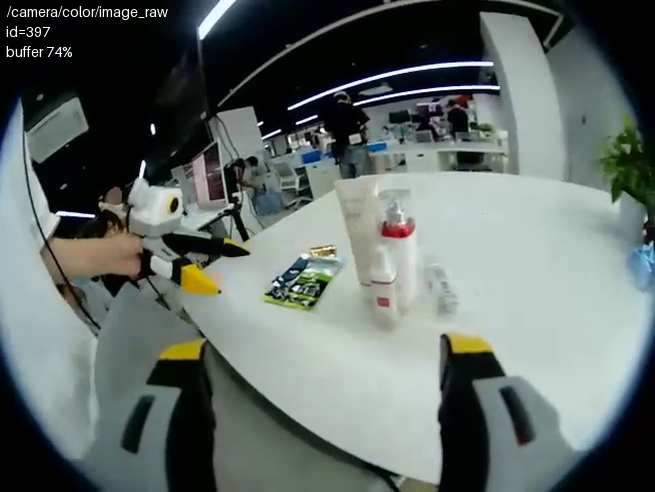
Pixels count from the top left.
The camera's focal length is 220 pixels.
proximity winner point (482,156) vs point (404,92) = point (482,156)
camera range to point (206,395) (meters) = 0.06
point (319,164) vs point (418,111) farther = point (418,111)
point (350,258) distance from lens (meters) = 0.45
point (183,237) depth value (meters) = 0.26
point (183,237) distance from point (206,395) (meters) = 0.27
